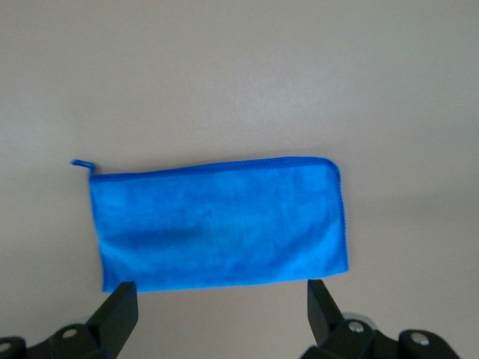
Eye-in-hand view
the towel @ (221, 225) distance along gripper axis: 17.6 cm
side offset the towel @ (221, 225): Left 1.1 cm
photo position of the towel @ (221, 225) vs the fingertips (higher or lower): Higher
